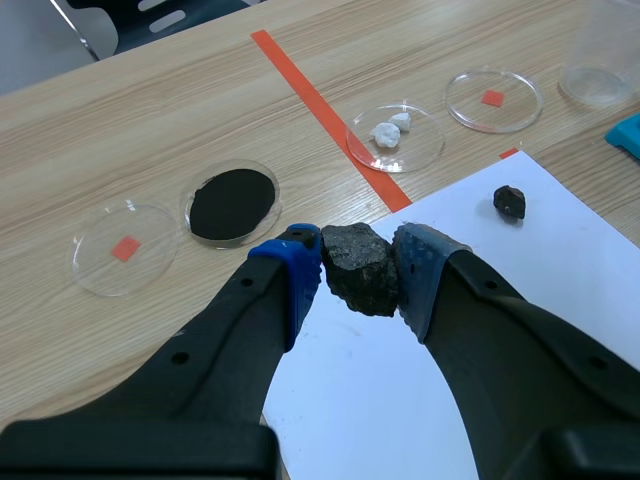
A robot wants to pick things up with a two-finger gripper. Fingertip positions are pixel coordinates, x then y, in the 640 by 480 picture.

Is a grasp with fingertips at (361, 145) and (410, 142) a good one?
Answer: Yes

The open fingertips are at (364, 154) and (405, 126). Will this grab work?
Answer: No

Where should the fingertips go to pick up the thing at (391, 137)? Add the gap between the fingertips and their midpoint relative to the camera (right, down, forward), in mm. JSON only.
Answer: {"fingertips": [[359, 139], [411, 141]], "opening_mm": 49, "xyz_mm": [59, -102, 377]}

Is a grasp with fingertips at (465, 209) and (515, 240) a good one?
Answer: No

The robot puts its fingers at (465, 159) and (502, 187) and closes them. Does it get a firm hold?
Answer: No

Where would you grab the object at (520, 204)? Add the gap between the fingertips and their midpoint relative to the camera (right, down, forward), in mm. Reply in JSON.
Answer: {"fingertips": [[490, 190], [531, 222]], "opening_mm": 43, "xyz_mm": [154, -34, 322]}

